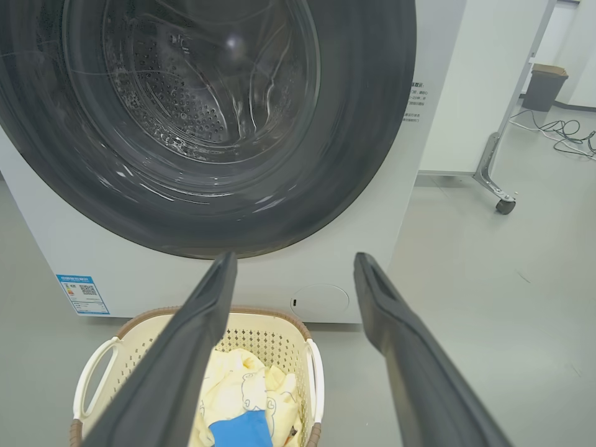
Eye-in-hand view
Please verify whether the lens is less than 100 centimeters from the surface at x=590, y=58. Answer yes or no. no
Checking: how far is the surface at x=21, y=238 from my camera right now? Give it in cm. Seen from the camera, the surface at x=21, y=238 lies at a depth of 80.6 centimeters.
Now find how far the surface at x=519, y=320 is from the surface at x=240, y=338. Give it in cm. The surface at x=519, y=320 lies at a distance from the surface at x=240, y=338 of about 61.5 centimeters.
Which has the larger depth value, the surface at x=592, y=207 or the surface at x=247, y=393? Comparing how far the surface at x=592, y=207 and the surface at x=247, y=393 are from the camera, the farther is the surface at x=592, y=207.
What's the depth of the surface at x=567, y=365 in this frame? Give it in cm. The distance from the camera to the surface at x=567, y=365 comes out to 59.2 centimeters.
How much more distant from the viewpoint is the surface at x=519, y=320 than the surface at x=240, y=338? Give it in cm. The depth offset of the surface at x=519, y=320 relative to the surface at x=240, y=338 is 17.2 centimeters.
